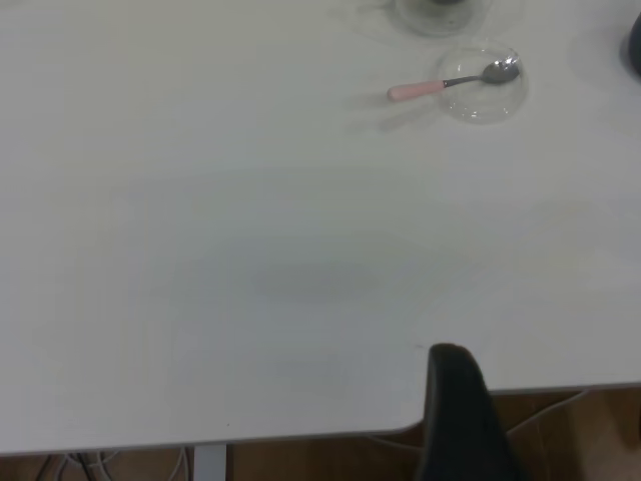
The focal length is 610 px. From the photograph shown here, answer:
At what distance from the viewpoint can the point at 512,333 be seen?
0.47m

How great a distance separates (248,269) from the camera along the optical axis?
19.49 inches

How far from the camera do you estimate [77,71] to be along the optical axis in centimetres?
58.6

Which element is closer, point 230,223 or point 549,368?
point 549,368

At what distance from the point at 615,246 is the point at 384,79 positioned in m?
0.25

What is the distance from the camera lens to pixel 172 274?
494 millimetres

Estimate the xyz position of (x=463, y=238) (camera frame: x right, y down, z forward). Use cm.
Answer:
(11.2, -0.7, 50.6)

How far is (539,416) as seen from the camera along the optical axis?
4.119 ft

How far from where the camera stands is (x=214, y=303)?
482mm

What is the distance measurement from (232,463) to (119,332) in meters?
0.81

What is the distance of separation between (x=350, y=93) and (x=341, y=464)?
845 millimetres

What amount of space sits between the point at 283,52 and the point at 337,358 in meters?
0.31

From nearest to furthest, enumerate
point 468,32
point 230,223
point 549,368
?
1. point 549,368
2. point 230,223
3. point 468,32

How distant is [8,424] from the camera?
1.460ft

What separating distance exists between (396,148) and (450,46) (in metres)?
0.13

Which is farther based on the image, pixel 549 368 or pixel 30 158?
pixel 30 158

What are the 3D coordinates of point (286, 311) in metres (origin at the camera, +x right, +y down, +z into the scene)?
(-0.032, 0.050, 0.479)

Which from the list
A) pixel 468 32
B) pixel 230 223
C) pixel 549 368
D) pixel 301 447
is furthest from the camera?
pixel 301 447

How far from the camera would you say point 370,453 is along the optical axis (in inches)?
47.60

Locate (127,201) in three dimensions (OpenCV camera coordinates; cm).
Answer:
(-16.9, -3.9, 52.3)

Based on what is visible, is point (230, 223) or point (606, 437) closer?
point (230, 223)

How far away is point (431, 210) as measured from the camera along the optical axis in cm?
51.7

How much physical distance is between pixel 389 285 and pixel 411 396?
88 mm
